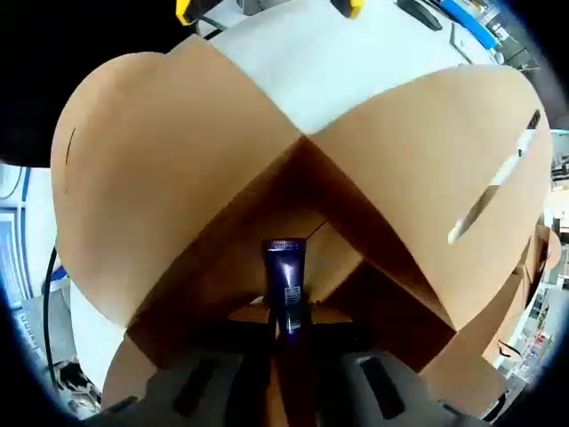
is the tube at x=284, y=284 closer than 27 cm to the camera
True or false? True
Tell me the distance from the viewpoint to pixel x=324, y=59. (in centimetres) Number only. 12.4
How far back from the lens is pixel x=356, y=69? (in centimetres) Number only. 12.5
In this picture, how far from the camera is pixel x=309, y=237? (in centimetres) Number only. 12.4
